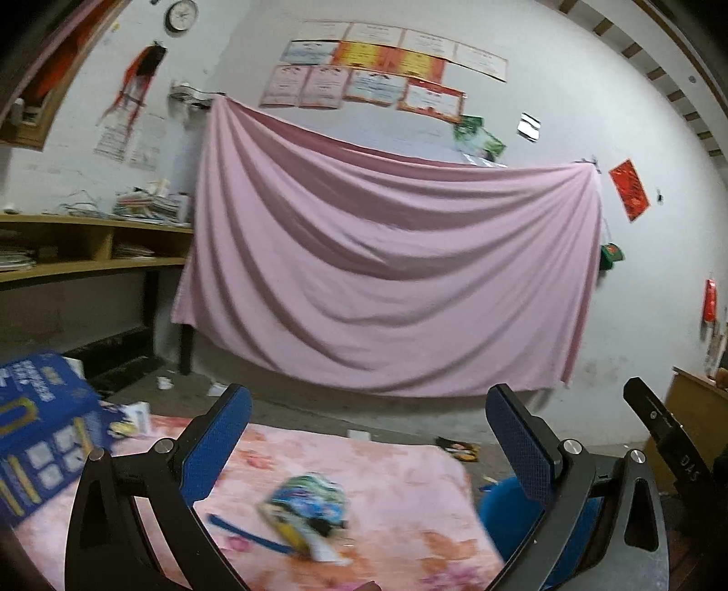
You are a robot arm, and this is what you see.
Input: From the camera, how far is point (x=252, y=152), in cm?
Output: 94.8 cm
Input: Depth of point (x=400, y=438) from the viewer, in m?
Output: 1.143 m
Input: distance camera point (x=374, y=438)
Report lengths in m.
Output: 1.103 m
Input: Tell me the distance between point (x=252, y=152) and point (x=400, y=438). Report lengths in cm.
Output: 137.3 cm
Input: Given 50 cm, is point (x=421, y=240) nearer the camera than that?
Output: no
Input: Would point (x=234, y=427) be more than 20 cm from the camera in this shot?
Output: no
